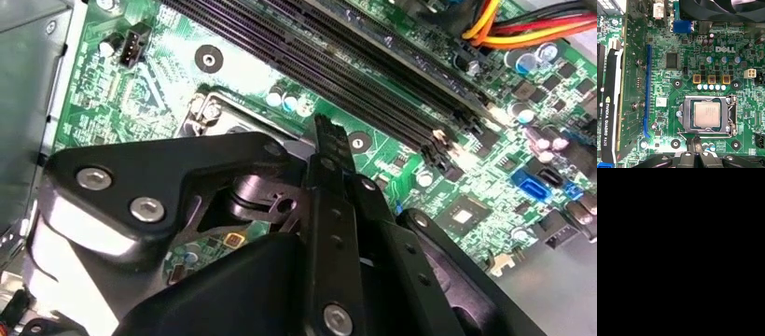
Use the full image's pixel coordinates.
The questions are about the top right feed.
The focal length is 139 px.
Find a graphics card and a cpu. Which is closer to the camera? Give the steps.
Graphics card: pixel (608, 105), depth ≈ 10.4 cm
Cpu: pixel (708, 115), depth ≈ 17.0 cm
Comparison: 10.4 < 17.0
Closer to the camera: graphics card
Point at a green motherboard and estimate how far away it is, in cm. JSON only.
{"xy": [678, 49], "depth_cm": 18.1}
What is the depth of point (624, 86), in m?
0.107
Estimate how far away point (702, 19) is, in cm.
12.9
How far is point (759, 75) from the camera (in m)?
0.172
